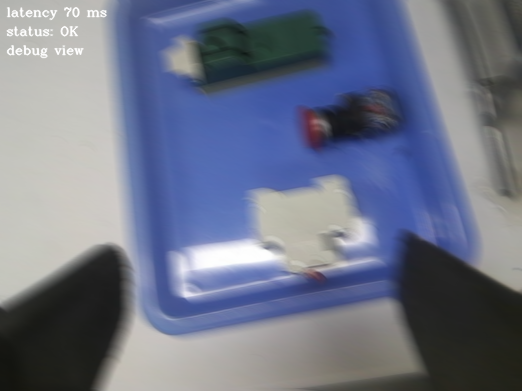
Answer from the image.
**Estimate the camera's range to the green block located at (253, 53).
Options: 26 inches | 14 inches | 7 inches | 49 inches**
14 inches

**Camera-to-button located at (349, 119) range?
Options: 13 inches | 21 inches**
13 inches

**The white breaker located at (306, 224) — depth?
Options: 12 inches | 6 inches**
12 inches

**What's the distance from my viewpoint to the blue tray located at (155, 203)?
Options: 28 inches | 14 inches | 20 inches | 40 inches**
14 inches

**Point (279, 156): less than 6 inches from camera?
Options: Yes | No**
No

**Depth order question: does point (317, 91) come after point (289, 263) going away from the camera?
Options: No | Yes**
Yes

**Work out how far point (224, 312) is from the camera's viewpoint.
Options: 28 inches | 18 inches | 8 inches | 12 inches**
12 inches

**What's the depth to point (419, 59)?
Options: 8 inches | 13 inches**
13 inches

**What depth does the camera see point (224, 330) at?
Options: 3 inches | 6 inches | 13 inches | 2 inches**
13 inches

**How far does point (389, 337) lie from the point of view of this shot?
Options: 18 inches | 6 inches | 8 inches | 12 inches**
12 inches

